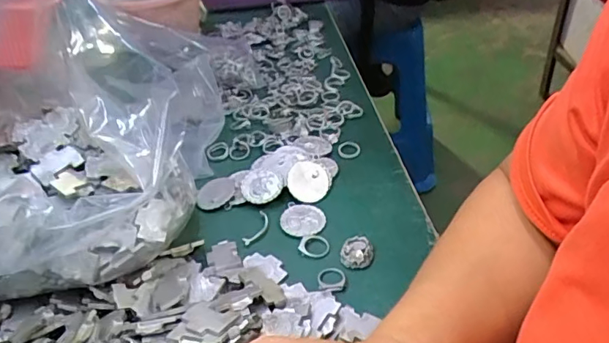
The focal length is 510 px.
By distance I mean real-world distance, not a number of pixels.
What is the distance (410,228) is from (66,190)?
266 millimetres

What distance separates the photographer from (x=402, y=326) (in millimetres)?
256

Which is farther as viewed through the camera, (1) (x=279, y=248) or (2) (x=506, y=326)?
(1) (x=279, y=248)

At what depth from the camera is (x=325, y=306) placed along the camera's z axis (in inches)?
13.69

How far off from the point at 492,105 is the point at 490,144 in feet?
0.525

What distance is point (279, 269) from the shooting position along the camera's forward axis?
0.392 meters

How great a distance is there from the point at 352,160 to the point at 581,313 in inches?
11.22

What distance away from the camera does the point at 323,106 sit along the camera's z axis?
0.544 meters

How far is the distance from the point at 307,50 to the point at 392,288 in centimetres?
34.2

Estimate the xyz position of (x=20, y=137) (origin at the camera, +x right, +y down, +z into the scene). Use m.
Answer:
(-0.230, -0.028, 0.416)

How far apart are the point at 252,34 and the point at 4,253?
1.347 feet

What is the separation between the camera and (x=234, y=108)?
1.824 feet

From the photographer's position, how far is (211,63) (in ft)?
1.861

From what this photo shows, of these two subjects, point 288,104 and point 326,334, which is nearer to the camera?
point 326,334

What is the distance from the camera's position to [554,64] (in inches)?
62.37

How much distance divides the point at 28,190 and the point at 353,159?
272mm

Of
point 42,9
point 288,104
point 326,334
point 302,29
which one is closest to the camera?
point 326,334

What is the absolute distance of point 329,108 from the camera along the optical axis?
1.761 ft

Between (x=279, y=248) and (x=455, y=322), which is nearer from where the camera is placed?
(x=455, y=322)

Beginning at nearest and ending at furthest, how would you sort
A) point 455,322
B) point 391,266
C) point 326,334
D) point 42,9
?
1. point 455,322
2. point 326,334
3. point 391,266
4. point 42,9

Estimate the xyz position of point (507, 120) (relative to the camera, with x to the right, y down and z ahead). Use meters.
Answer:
(0.641, -0.161, 1.620)

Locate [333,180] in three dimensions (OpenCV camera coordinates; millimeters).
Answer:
(26, 8, 463)

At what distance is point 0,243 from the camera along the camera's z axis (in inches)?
14.04
